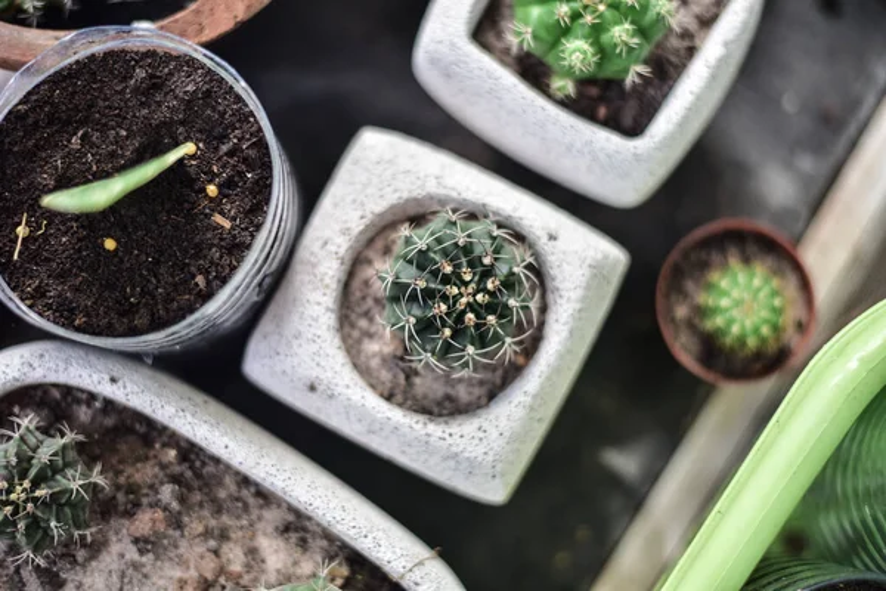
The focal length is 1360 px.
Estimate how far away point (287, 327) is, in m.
0.415
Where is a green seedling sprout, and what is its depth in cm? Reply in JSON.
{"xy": [114, 185], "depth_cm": 37.2}
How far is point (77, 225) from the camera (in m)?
0.399
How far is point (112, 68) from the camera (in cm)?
40.4
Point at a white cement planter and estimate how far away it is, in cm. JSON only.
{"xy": [327, 365], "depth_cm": 40.9}
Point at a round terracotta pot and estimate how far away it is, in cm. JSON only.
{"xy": [694, 243], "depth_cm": 45.6}
